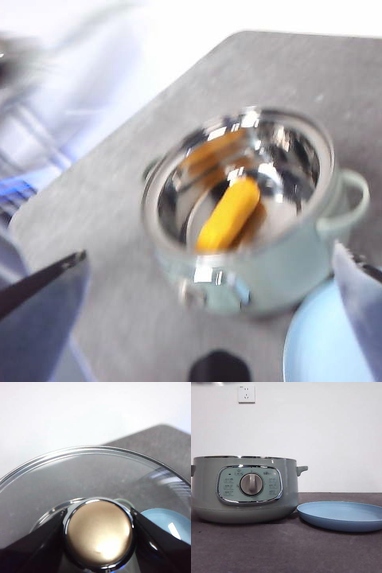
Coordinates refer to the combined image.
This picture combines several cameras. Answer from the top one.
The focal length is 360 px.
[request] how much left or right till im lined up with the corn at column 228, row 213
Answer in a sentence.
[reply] The left/right displacement of the corn at column 228, row 213 relative to the tool tip is 1.8 cm right.
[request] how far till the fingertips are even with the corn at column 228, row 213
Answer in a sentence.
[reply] The forward distance from the fingertips along the gripper's pointing direction to the corn at column 228, row 213 is 29.4 cm.
